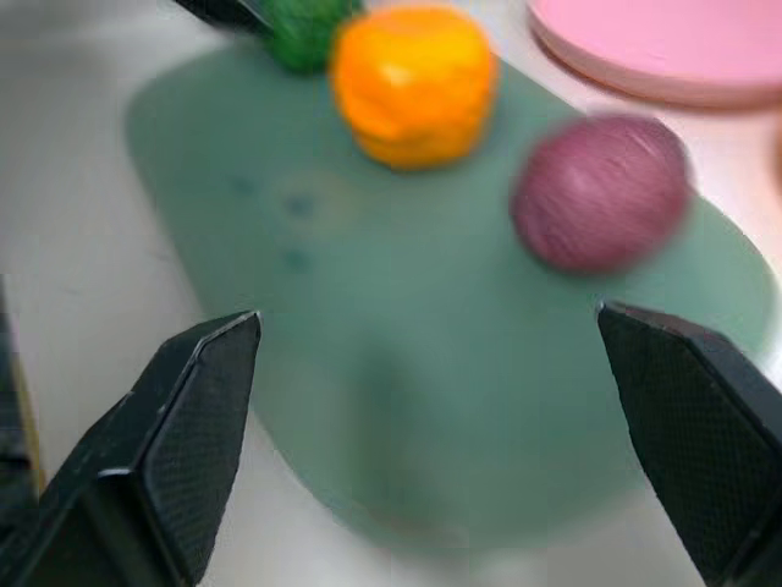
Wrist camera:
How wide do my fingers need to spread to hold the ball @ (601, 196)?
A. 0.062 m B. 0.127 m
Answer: A
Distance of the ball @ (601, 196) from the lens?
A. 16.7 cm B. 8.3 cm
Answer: A
